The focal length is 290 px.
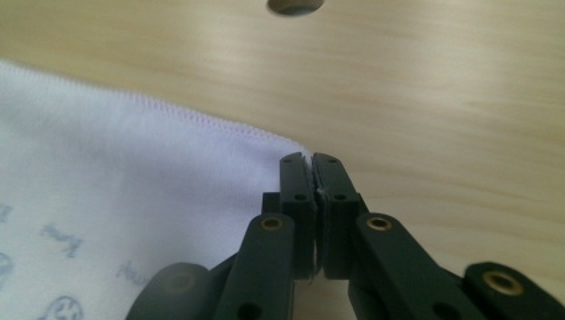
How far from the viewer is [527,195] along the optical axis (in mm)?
136

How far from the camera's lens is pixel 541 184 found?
0.138 meters

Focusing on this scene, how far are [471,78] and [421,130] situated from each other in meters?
0.055

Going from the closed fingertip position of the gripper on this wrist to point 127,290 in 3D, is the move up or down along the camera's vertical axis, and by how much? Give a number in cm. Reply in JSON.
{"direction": "down", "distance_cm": 3.9}

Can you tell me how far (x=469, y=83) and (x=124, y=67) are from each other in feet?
0.812

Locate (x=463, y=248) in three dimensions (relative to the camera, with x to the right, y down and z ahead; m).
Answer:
(0.080, 0.039, 0.127)

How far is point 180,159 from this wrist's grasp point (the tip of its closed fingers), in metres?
0.060

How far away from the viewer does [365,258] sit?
6.5 cm

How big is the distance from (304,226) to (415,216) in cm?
8.2

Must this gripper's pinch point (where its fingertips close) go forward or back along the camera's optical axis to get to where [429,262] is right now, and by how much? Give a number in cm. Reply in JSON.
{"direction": "back", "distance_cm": 5.5}

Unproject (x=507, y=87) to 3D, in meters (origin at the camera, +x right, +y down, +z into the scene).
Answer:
(0.135, -0.043, 0.173)

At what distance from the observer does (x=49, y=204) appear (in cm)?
13.6

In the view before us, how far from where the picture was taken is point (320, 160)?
0.106 m

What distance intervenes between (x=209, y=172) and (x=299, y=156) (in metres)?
0.043

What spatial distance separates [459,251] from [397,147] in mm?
59

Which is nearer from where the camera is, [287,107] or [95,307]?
[95,307]

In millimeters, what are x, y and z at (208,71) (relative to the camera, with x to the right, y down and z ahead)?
(-54, -65, 214)

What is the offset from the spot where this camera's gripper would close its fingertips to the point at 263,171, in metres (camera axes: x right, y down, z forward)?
(-0.017, -0.002, 0.013)

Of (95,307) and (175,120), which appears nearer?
(95,307)

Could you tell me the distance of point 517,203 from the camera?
0.135 m

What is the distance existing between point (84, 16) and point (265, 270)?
0.338 m

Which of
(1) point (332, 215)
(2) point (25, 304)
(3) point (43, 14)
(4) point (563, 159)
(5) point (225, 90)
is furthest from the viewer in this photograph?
(3) point (43, 14)

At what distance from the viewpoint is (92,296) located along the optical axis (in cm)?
10.1

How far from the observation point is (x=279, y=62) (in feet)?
0.689

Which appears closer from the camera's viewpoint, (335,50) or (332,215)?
(332,215)

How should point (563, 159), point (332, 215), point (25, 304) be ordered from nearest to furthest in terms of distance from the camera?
point (332, 215) → point (25, 304) → point (563, 159)

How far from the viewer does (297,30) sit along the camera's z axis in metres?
0.229
